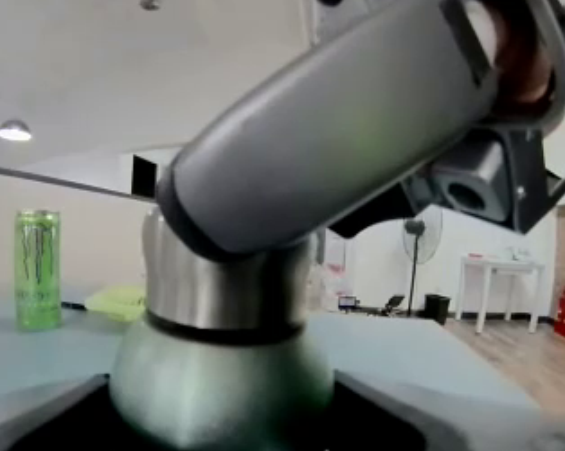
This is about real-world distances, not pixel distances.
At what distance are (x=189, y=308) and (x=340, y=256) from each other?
4290 millimetres

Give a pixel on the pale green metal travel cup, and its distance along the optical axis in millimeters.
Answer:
(216, 412), 73 millimeters

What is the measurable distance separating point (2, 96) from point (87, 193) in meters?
5.449

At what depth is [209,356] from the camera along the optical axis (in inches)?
3.01

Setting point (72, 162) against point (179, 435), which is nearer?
point (179, 435)

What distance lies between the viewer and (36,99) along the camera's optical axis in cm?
353.1

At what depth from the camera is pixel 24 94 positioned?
321.9cm

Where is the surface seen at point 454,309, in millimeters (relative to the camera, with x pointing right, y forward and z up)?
(2124, 3115, -967)

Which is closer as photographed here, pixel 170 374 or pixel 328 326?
pixel 170 374

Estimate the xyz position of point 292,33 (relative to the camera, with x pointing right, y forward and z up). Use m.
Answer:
(0.246, 3.308, 2.555)

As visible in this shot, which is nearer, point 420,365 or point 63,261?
point 420,365

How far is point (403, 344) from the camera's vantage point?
333 millimetres

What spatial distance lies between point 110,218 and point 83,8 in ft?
11.459

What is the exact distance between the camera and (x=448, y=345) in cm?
32.9

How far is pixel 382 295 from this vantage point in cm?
323.9

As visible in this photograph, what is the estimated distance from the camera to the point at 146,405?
2.85 inches

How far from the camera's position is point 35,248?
215 millimetres

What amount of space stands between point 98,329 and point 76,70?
494.3cm
